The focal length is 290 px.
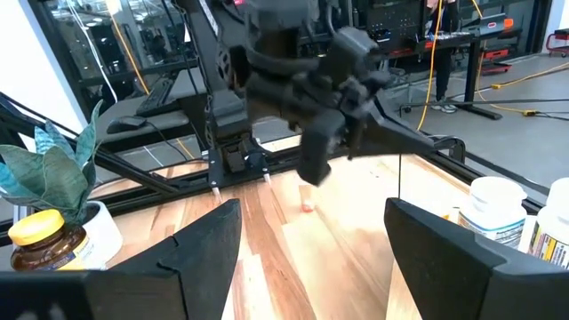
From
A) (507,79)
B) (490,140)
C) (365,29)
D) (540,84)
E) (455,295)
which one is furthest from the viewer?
(507,79)

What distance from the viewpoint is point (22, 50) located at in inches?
95.36

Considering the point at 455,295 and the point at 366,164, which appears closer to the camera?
the point at 455,295

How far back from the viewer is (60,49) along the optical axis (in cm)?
274.5

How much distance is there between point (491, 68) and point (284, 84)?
4757mm

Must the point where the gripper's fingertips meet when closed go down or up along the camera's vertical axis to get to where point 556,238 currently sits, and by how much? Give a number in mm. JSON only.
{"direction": "down", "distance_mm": 43}

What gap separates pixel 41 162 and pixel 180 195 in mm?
251

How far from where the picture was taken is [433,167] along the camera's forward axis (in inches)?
21.12

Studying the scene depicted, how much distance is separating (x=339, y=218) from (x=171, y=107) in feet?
2.424

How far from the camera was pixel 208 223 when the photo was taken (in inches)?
3.20

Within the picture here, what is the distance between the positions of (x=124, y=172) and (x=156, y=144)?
1.260ft

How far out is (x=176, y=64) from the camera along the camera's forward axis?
309.7 cm

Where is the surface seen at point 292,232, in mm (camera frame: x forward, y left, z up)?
(437, -3, -109)

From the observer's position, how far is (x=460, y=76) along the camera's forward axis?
3.481 m

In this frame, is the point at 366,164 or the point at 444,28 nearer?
the point at 366,164

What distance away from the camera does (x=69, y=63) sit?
283.1 cm

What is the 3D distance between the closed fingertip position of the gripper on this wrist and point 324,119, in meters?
0.160

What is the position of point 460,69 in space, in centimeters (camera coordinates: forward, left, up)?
(350.9, -210.1, 111.9)

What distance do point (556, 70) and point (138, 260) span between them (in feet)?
16.341

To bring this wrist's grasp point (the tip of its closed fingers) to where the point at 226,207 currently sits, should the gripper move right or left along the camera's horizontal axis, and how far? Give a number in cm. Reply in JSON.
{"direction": "left", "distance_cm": 3.2}

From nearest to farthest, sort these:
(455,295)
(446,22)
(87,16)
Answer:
(455,295)
(446,22)
(87,16)

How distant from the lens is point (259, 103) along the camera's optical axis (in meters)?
0.302

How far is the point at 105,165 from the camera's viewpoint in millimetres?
512

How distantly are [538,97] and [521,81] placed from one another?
64.7 centimetres

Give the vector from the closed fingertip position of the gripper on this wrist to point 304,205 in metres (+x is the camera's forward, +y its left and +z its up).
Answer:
(0.375, -0.014, -0.057)

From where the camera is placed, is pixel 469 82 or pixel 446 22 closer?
pixel 446 22

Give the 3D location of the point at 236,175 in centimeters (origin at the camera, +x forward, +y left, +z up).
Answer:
(58.9, 10.8, -3.0)
